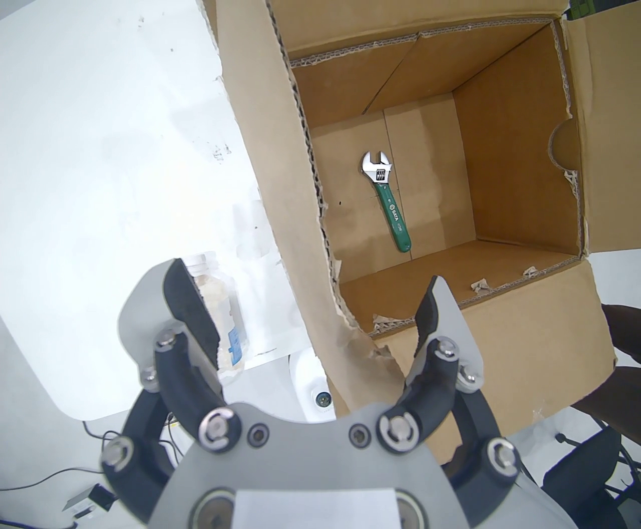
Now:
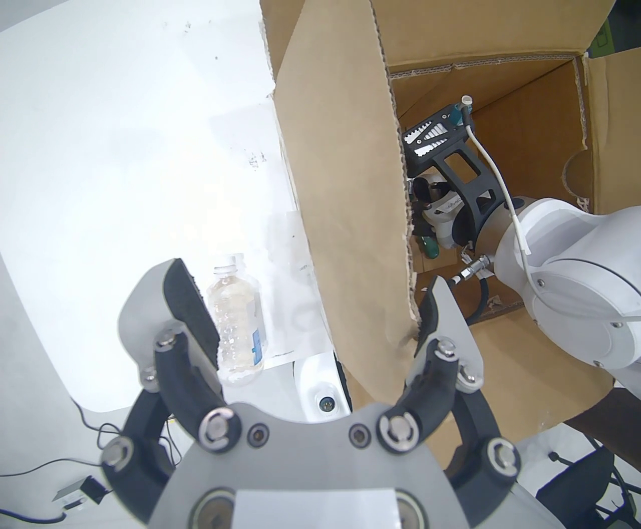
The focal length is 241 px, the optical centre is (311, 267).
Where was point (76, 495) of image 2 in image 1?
[85, 503]
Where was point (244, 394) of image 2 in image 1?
[240, 394]
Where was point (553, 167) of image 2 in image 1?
[538, 140]
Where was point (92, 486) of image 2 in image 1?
[100, 493]
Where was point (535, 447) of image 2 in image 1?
[541, 429]
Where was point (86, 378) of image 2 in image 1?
[71, 390]
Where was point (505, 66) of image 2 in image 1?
[477, 32]
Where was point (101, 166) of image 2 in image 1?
[65, 171]
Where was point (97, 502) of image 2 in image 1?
[106, 509]
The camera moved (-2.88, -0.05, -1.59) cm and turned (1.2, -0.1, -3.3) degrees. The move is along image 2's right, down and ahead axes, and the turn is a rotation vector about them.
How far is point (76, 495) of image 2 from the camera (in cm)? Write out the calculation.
In image 1: (85, 503)
Lens distortion: too large to triangulate
Depth by eye: about 95.5 cm
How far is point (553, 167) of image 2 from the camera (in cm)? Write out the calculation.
In image 1: (538, 140)
Lens distortion: too large to triangulate
Depth by eye: about 26.2 cm
